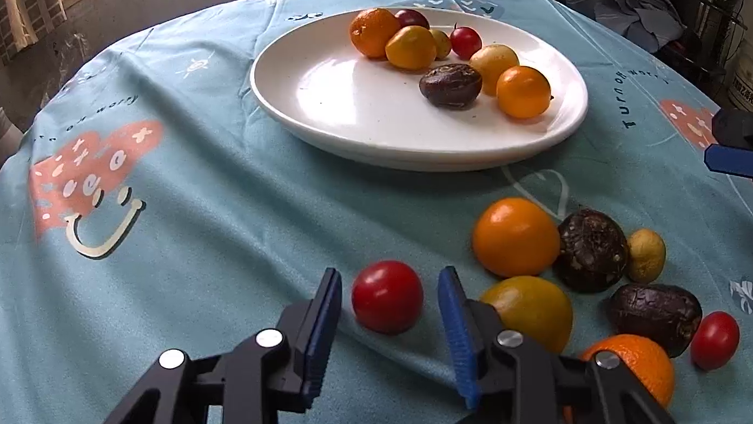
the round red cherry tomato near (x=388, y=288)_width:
2.6 cm
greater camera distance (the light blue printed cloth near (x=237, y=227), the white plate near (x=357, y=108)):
The white plate
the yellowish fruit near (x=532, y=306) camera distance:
10.5 cm
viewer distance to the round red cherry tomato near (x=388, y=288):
11.4 cm
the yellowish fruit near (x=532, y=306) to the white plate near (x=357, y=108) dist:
17.4 cm
